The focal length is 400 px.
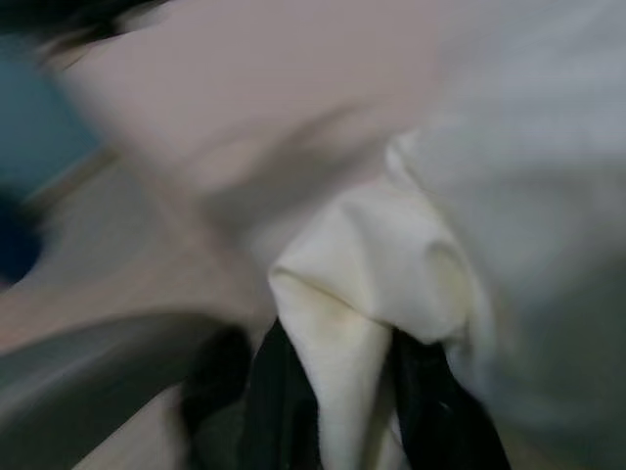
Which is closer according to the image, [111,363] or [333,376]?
[333,376]

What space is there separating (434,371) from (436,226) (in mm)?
27

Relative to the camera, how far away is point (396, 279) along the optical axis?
0.232 ft

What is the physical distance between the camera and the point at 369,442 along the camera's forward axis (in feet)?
0.230

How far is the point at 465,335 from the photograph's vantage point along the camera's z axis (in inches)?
2.81

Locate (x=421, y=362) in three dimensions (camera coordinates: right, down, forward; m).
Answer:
(0.019, 0.023, 0.069)

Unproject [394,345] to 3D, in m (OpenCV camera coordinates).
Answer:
(0.015, 0.020, 0.069)

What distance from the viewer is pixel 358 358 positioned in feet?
0.215

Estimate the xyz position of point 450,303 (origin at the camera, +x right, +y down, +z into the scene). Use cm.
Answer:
(2.5, 1.3, 7.0)

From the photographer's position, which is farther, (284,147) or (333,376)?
(284,147)

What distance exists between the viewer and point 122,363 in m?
0.322

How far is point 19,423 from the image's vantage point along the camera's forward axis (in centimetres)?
26.2

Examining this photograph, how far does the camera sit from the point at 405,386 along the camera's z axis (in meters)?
0.069

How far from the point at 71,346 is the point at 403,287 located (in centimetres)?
32.8

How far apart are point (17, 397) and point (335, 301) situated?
301 mm

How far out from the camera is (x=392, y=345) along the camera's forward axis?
0.069 meters

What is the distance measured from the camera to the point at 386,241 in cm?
7.4

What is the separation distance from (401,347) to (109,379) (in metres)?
0.313

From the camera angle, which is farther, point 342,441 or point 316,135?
point 316,135

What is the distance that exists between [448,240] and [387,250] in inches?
0.51

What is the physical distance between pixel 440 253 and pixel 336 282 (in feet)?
0.067
